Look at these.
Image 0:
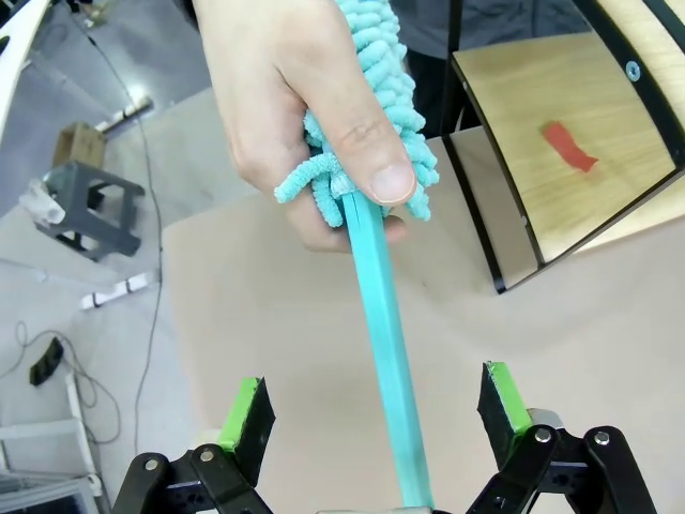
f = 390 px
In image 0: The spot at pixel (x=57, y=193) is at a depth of 4 feet.
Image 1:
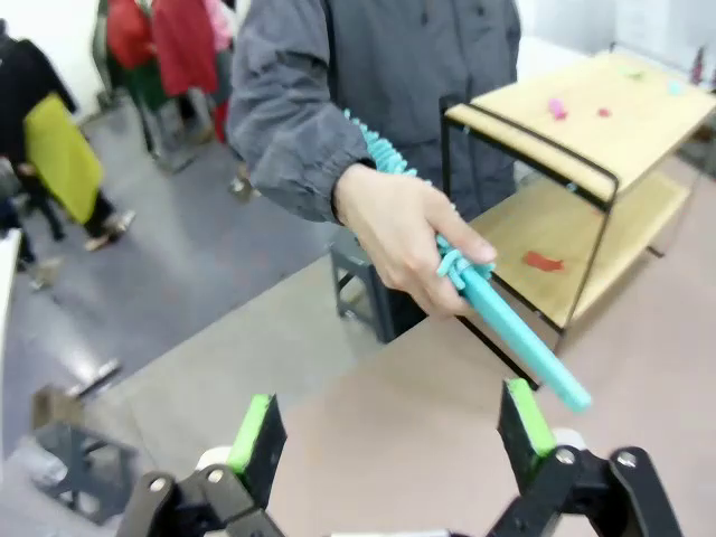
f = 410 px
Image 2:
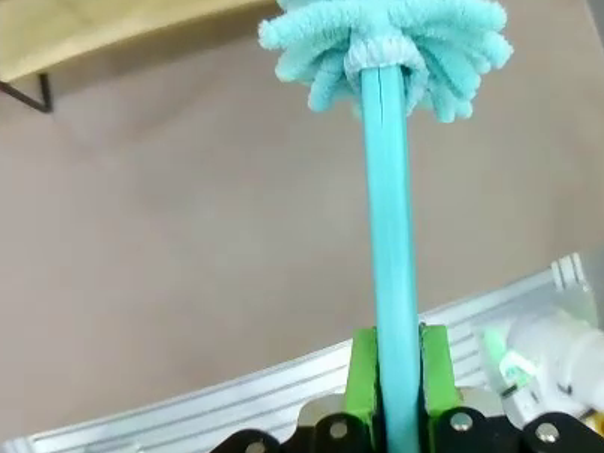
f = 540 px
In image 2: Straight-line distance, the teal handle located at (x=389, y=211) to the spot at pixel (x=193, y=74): 2 feet.
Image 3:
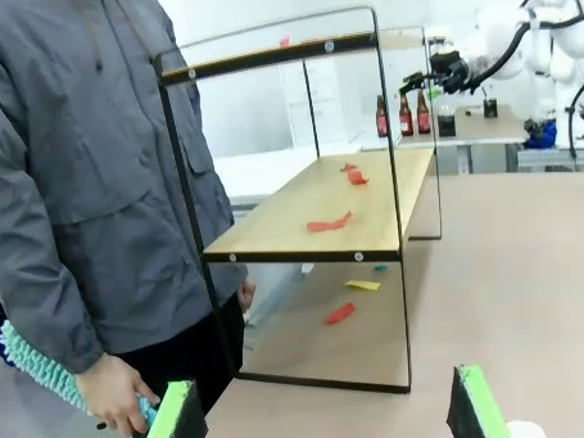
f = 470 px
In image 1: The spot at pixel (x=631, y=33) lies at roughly 5 feet from the camera.
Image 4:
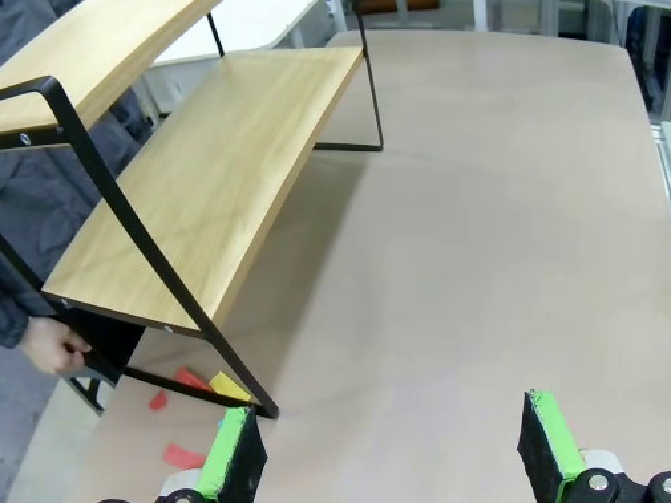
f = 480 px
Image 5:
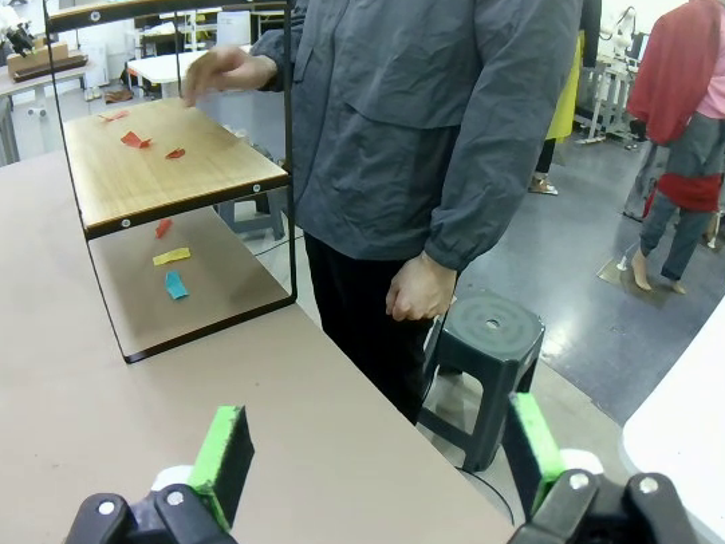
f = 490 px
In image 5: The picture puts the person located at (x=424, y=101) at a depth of 2 feet.
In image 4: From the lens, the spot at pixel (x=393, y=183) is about 2 feet away.
